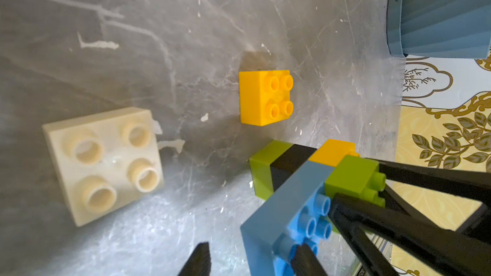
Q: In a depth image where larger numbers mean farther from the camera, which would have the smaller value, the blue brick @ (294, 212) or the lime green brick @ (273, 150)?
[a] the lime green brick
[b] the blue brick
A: [b]
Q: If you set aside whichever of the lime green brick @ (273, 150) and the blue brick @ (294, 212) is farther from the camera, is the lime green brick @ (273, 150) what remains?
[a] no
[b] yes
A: [a]
